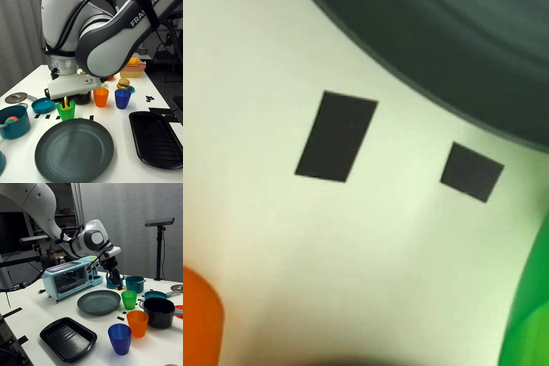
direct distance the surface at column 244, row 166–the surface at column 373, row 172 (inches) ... 2
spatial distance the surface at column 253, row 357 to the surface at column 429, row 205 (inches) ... 5
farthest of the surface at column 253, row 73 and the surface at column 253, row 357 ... surface at column 253, row 357
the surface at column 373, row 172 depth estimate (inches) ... 11
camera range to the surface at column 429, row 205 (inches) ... 11
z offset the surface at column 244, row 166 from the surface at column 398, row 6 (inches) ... 3
